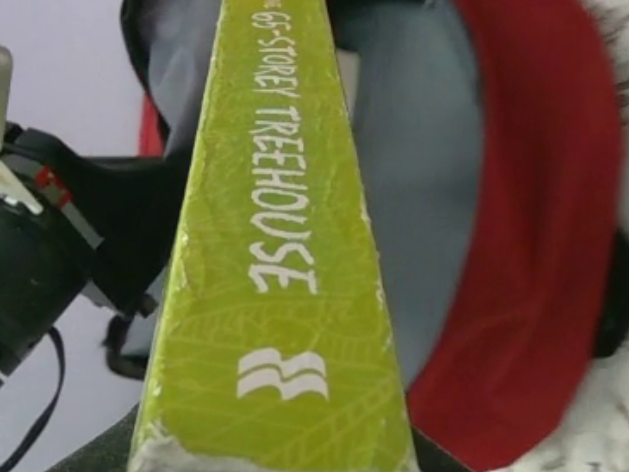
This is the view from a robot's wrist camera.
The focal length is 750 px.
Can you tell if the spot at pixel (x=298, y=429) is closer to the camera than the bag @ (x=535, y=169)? Yes
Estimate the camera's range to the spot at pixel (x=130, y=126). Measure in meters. About 0.790 meters.
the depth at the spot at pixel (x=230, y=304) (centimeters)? Looks like 7.8 centimeters.
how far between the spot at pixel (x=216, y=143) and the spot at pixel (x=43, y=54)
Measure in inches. Around 27.5 inches, point to point.
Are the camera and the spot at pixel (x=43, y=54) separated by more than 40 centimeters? Yes
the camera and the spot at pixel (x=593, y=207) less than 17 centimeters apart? No
